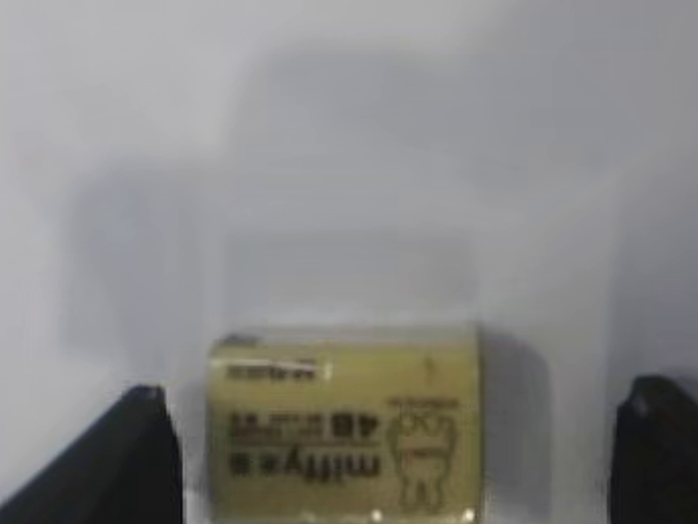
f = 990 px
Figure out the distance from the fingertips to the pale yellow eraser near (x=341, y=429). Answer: Around 1.0 centimeters to the pale yellow eraser near (x=341, y=429).
